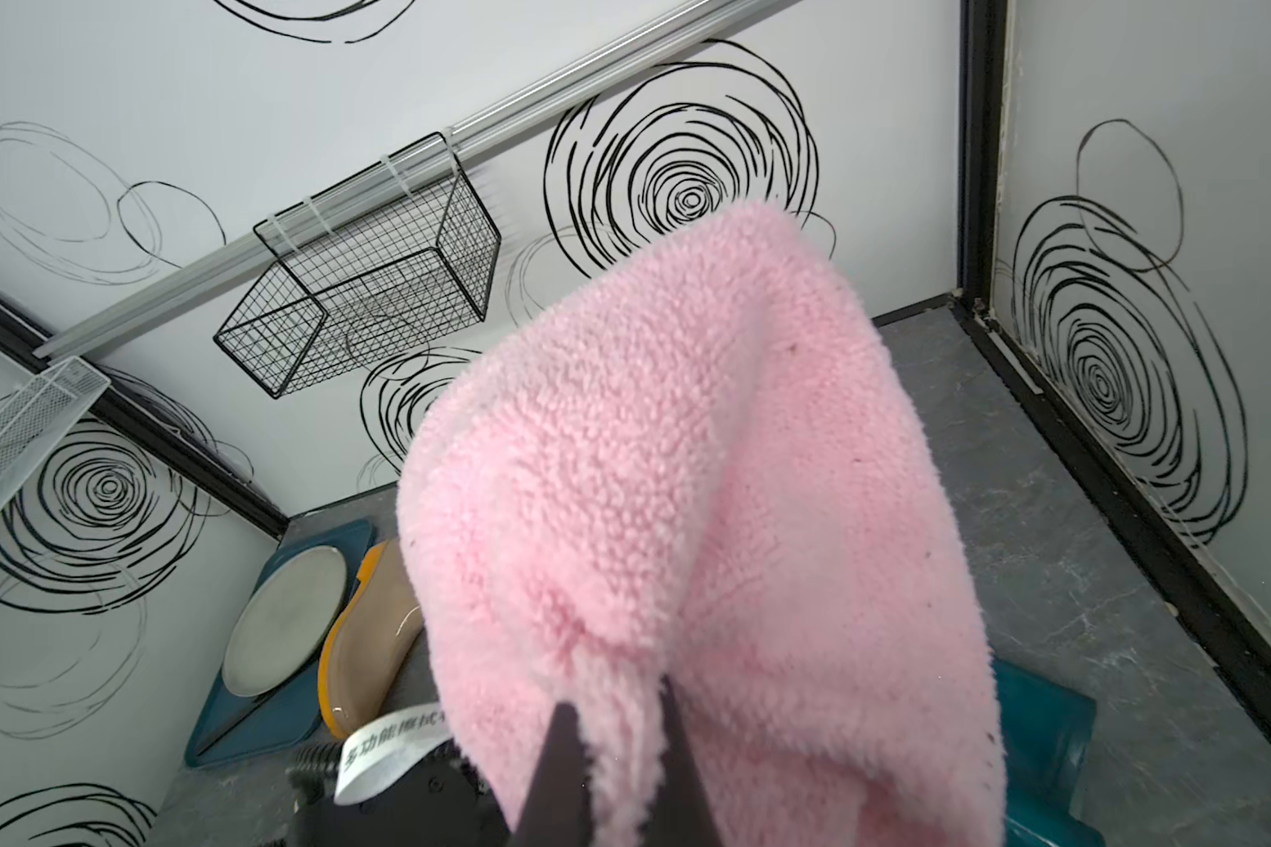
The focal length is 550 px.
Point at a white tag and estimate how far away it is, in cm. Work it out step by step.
Pixel: (388, 754)
Endpoints: (367, 723), (402, 776)
Apparent span = √((402 − 367)² + (776 − 723)²) = 64 px
True span ≈ 2.8 cm
Depth = focal length × true span ÷ apparent span = 550 × 2.8 ÷ 64 = 24.1 cm
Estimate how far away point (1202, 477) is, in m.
0.446
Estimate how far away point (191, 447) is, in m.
0.912
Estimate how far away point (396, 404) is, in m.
0.884
